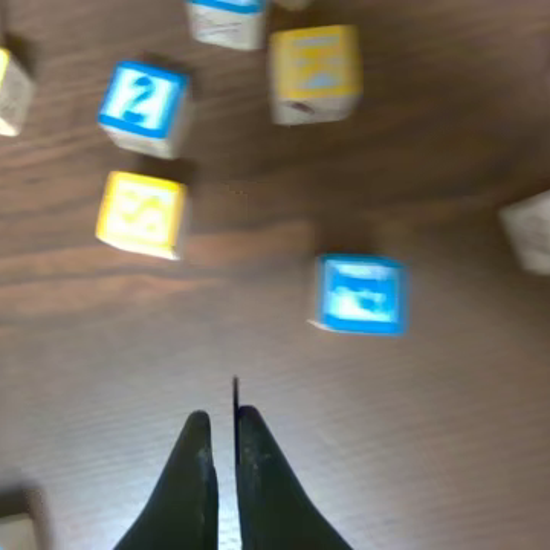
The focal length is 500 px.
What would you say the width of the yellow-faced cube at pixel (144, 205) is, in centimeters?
3.6 centimeters
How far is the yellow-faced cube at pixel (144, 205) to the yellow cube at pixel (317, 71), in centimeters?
9.1 centimeters
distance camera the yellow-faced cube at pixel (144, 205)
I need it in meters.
0.206 meters
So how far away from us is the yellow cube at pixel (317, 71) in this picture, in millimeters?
207 millimeters
